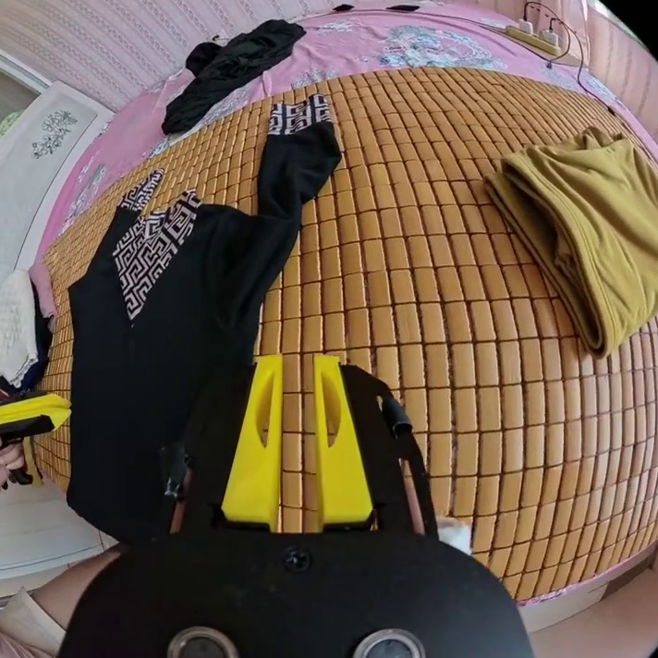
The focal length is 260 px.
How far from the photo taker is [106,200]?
21.45 inches

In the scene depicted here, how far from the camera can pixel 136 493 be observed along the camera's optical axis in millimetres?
267

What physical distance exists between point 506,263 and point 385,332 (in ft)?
0.50

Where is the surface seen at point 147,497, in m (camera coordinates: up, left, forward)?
(-0.239, 0.257, 0.262)

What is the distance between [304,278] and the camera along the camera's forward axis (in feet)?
0.95

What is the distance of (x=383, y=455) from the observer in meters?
0.07

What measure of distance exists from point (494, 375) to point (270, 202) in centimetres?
31.2

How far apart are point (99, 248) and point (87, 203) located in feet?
1.48

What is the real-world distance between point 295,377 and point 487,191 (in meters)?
0.31

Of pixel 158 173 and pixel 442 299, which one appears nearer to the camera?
pixel 442 299

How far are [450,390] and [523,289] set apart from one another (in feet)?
0.43

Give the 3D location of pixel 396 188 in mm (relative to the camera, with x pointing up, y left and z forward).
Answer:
(171, -85, 292)

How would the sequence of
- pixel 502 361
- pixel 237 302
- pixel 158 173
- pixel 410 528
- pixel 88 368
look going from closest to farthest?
pixel 410 528 < pixel 502 361 < pixel 237 302 < pixel 88 368 < pixel 158 173

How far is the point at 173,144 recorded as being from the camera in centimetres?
50.2

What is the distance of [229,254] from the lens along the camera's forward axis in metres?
0.31

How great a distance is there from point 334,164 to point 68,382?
2.179 ft

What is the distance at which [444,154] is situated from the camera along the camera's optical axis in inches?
11.48

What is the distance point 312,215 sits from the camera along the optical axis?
0.31m

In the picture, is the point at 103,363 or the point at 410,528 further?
the point at 103,363

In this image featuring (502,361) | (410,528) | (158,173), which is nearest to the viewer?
(410,528)

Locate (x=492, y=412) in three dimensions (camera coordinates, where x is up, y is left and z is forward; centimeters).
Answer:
(-7.1, -15.1, 20.6)

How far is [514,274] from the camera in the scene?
0.23m

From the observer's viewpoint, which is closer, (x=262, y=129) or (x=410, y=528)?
(x=410, y=528)
